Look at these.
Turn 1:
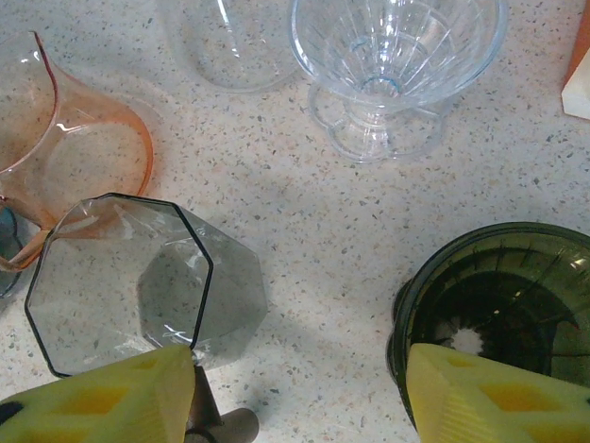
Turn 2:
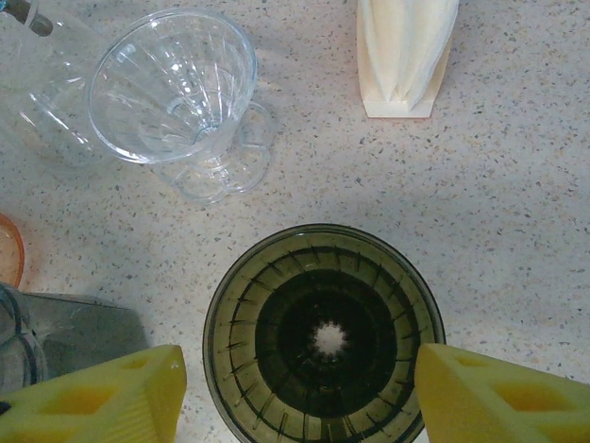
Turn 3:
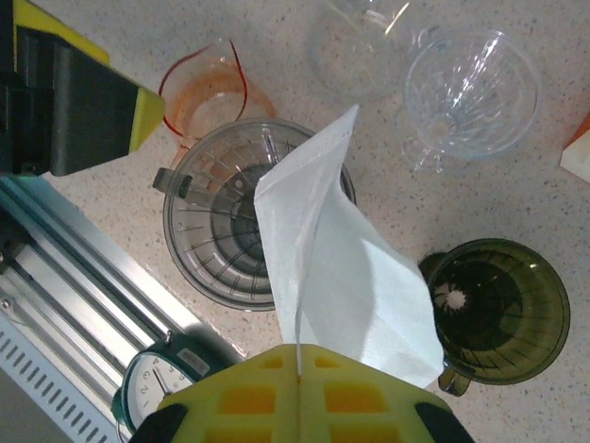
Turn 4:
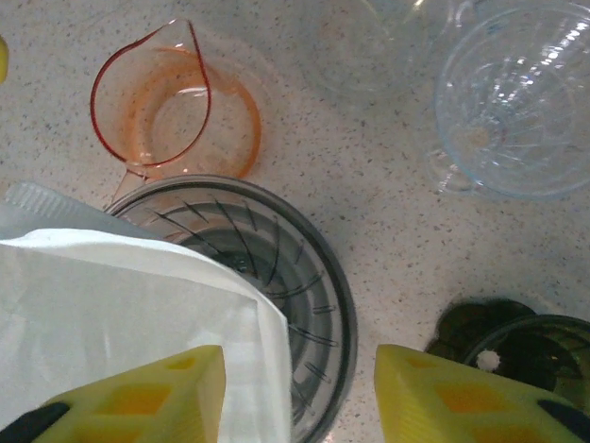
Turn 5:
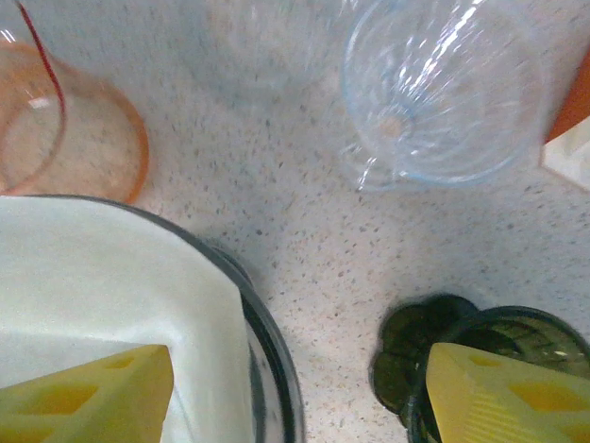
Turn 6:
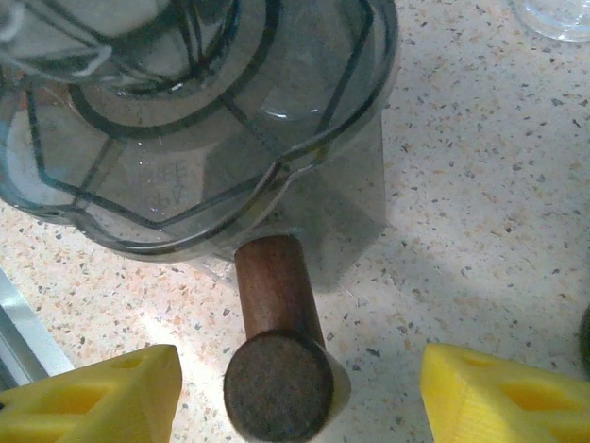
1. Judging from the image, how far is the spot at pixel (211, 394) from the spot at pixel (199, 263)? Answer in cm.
5.7
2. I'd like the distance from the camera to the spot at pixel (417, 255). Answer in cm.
15.1
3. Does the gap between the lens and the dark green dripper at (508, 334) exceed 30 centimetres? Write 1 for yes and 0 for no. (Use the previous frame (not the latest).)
0
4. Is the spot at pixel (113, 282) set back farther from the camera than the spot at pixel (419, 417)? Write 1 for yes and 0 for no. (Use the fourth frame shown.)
1
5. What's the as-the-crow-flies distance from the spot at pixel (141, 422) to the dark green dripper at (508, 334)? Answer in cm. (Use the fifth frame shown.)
19.9
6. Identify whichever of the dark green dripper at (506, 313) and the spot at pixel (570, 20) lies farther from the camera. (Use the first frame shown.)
spot at pixel (570, 20)
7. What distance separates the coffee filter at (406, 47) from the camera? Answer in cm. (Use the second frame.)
23.3
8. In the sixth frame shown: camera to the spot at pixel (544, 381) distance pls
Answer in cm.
6.9
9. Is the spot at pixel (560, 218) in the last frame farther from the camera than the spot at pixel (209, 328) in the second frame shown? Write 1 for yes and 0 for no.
0
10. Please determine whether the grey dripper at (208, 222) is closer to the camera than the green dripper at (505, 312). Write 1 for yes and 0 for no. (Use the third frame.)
1
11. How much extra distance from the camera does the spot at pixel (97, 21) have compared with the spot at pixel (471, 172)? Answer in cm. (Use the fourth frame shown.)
11.4
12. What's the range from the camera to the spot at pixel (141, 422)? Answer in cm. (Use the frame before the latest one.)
7.6
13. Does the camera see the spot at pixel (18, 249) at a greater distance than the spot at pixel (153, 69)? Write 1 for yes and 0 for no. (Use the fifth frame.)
0
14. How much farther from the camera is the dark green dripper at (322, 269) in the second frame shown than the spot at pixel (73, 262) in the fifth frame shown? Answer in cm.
9.1
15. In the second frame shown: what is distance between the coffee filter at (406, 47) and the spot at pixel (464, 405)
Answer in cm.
22.3
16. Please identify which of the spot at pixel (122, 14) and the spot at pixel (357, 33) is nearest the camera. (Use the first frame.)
spot at pixel (357, 33)
